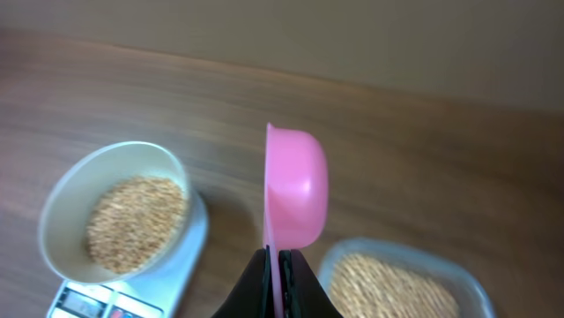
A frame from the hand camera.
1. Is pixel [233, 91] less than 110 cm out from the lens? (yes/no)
Yes
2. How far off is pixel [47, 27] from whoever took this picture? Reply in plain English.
Pixel [47, 27] appears at a camera distance of 64.1 cm.
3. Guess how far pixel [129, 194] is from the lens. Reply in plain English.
Pixel [129, 194] sits 37.3 cm from the camera.
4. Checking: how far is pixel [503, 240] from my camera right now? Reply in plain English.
Relative to the camera, pixel [503, 240] sits at a depth of 35.8 cm.
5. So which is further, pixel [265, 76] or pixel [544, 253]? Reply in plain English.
Looking at pixel [265, 76] and pixel [544, 253], the one further back is pixel [265, 76].
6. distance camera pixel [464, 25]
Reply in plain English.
The depth of pixel [464, 25] is 36.9 cm.
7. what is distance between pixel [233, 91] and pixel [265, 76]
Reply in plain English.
Taking depth into account, pixel [233, 91] and pixel [265, 76] are 6.7 cm apart.
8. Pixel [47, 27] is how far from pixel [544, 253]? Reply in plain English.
The distance separating pixel [544, 253] and pixel [47, 27] is roughly 98.9 cm.
